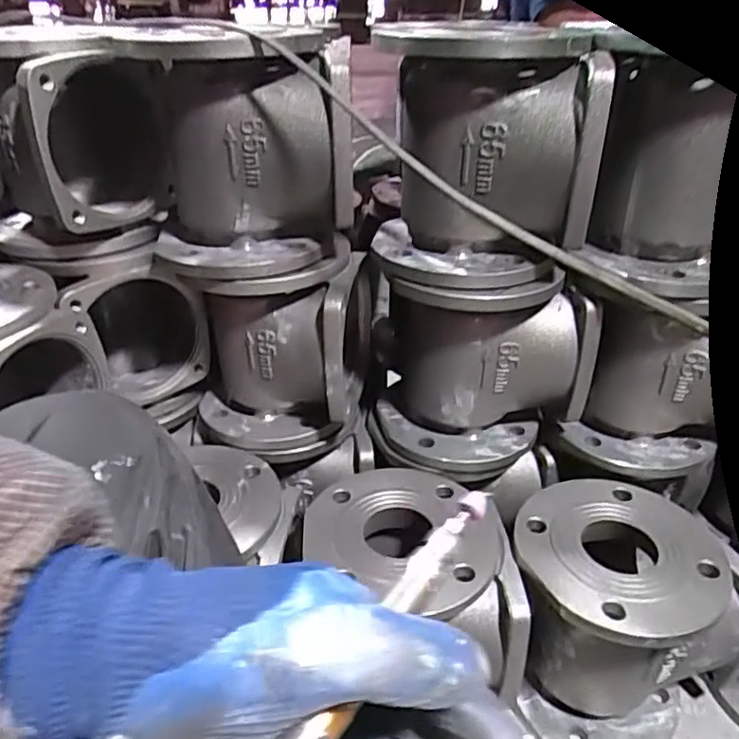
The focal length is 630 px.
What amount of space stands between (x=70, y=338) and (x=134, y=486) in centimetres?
31.3

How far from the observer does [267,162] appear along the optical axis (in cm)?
55.2

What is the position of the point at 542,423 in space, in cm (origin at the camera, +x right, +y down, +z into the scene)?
(19.5, 6.2, 71.5)

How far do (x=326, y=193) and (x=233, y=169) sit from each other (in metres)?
0.08

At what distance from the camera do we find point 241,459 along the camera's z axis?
67.0cm

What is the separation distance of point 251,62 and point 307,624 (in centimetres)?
44.3

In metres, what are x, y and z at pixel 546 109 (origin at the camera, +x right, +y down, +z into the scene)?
(0.135, -0.198, 0.482)

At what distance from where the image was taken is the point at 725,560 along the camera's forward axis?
1.748 feet

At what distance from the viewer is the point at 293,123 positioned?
0.53 metres

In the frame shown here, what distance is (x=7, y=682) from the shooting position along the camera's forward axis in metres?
0.19

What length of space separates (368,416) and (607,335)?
0.911 ft

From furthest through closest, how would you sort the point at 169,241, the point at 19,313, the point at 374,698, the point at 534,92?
1. the point at 169,241
2. the point at 19,313
3. the point at 534,92
4. the point at 374,698

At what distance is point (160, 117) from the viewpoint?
64.2 cm

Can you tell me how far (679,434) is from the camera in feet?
2.12

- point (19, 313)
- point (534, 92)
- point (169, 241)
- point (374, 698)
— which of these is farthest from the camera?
point (169, 241)

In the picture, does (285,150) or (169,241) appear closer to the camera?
(285,150)

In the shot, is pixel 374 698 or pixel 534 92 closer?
pixel 374 698

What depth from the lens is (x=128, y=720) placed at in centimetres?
19.0

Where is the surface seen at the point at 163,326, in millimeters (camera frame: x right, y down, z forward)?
(-348, -73, 1068)

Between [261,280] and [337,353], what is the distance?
0.333 ft

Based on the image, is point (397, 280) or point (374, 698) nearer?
point (374, 698)

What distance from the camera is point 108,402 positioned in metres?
0.34

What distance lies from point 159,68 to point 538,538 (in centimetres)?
54.2
